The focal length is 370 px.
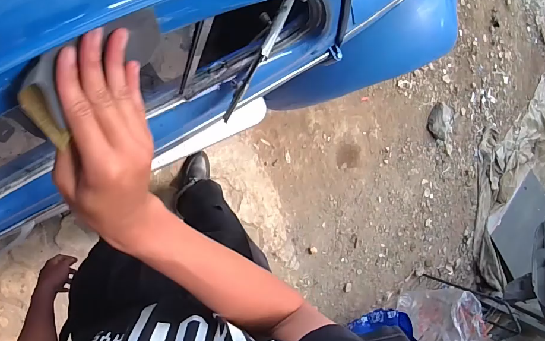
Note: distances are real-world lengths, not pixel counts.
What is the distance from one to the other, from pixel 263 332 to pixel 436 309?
175.8 cm

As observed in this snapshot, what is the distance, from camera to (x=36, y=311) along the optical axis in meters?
0.456

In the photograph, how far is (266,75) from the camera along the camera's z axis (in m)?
0.635

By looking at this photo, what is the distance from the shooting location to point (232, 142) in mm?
1539

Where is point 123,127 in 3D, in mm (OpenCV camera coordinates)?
(-101, -30, 233)

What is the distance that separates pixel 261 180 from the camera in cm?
158.0

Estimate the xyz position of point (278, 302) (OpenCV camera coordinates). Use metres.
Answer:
(0.013, 0.137, 0.370)

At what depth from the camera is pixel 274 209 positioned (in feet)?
5.302

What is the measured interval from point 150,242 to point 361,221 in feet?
5.463

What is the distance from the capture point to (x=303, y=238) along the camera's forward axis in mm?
1712

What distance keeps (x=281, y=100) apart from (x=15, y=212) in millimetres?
1103

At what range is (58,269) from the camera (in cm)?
57.9

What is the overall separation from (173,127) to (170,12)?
1.224 feet

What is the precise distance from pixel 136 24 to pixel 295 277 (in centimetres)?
160.0

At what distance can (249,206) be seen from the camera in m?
1.537

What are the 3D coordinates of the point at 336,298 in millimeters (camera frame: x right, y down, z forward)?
(364, 650, 1812)

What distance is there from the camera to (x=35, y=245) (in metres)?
1.229

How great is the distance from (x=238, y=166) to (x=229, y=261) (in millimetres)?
1195
